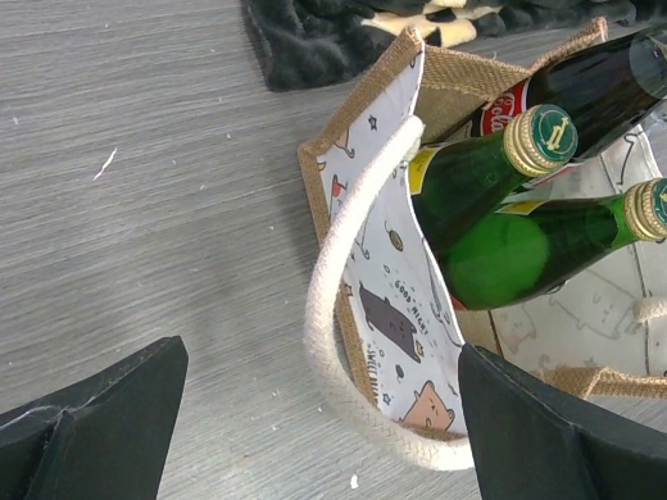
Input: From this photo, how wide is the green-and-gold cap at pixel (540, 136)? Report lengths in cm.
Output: Approximately 3.0 centimeters.
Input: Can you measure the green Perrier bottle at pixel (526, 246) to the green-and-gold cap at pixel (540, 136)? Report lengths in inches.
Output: 3.7 inches
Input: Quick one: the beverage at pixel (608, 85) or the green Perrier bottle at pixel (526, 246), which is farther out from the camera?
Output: The green Perrier bottle, I'd say.
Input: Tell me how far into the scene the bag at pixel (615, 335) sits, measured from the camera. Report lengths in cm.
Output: I'd say 30.7 centimeters.
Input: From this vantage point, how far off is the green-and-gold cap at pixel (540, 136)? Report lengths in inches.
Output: About 7.9 inches from the camera.
